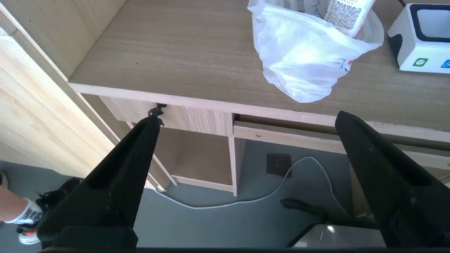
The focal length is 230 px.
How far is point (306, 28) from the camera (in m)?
0.318
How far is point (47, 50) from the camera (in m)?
0.391
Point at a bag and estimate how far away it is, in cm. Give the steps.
Pixel: (306, 52)
Edge pixels: (256, 51), (369, 51)
Size in pixels = 369 - 256 = 113 px
True size ~ 17.2 cm
Depth = focal length * true size / size in pixels = 230 * 17.2 / 113 = 35.0 cm
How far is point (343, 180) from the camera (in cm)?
102.5
